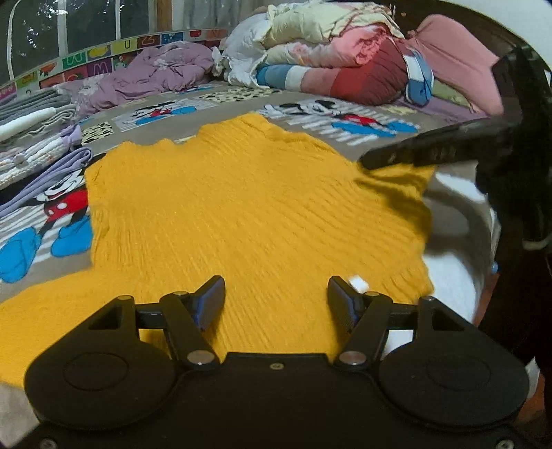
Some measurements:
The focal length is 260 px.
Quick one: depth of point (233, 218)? 22.3 cm
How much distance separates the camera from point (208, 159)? 31.1 cm
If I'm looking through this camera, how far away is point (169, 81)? 116.3 cm
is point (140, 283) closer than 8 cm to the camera no
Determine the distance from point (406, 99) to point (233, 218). 79.5 cm
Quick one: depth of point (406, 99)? 71.4 cm
